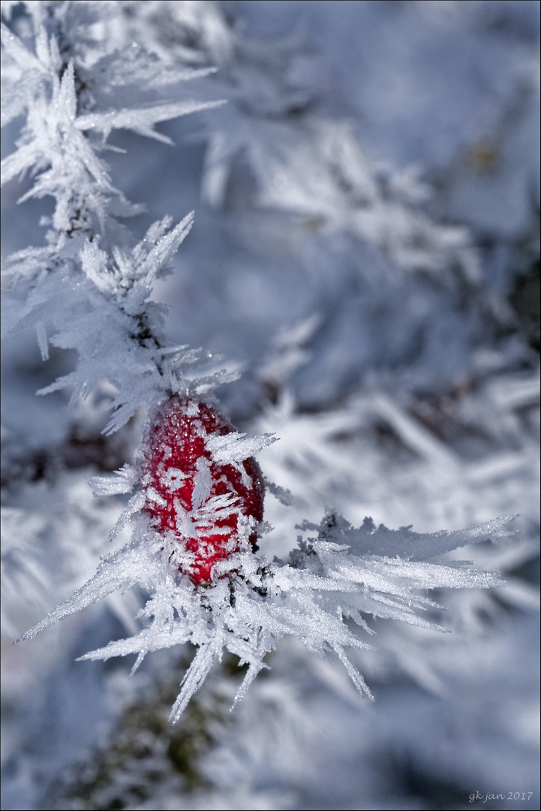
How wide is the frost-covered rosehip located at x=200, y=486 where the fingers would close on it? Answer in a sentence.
In reality, the frost-covered rosehip located at x=200, y=486 is 0.5 inches wide.

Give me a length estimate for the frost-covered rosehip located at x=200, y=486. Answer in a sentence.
The longest visible dimension of the frost-covered rosehip located at x=200, y=486 is 0.7 inches.

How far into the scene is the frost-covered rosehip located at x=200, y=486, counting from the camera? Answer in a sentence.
The range from the camera to the frost-covered rosehip located at x=200, y=486 is 2.8 inches.

